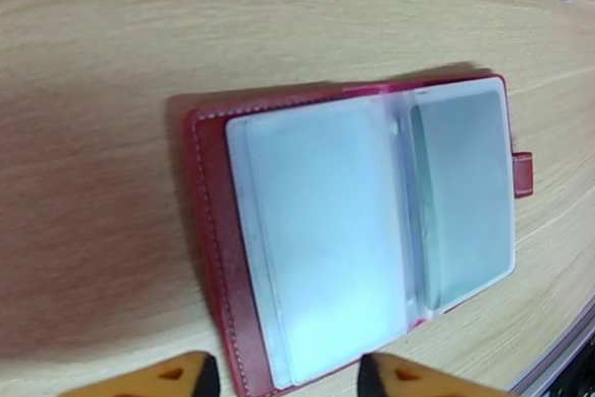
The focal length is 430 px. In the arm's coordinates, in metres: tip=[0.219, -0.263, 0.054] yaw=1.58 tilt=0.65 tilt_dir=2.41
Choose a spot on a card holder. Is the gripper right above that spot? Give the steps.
Card holder: at (213, 248)
Going straight down, the gripper lands at: (227, 314)
Gap right in the picture ~ -0.005 m
Gap up in the picture ~ 0.022 m
Picture right, in the arm's axes = (cos(yaw), sin(yaw)) = (cos(1.58), sin(1.58)) = (-0.009, 1.000)
Picture up, in the arm's axes = (-sin(yaw), cos(yaw)) = (-1.000, -0.009)
Move = gap right * picture right + gap up * picture up = -0.005 * (-0.009, 1.000) + 0.022 * (-1.000, -0.009) = (-0.022, -0.005) m
Goal = tip + move = (0.219, -0.263) + (-0.022, -0.005) = (0.197, -0.268) m
Distance to move = sqrt((-0.022)**2 + (-0.005)**2) = 0.023 m
Lined up (within 0.02 m)? 0.023 >= 0.02, so no
